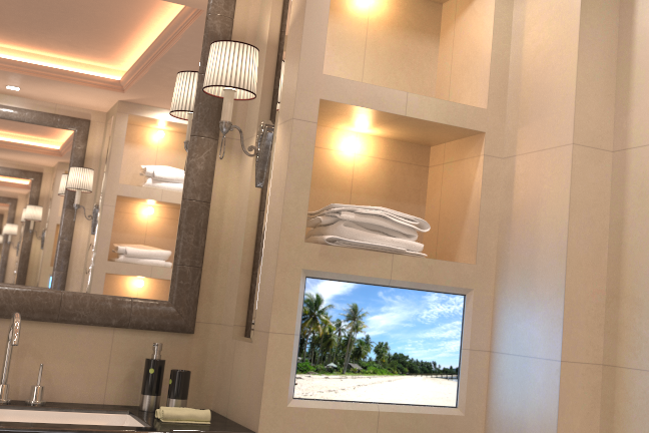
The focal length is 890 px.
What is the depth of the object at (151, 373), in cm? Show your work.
Edges: (157, 342), (149, 412)
Actual size ≈ 22.3 cm
Size in the image = √((157 - 149)² + (412 - 342)²) = 70 px
Distance = focal length · actual size / size in the image = 890 · 22.3 / 70 = 283.5 cm
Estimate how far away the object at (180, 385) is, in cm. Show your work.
Edges: (180, 369), (176, 406)
Actual size ≈ 11.7 cm
Size in the image = √((180 - 176)² + (406 - 369)²) = 37 px
Distance = focal length · actual size / size in the image = 890 · 11.7 / 37 = 281.4 cm
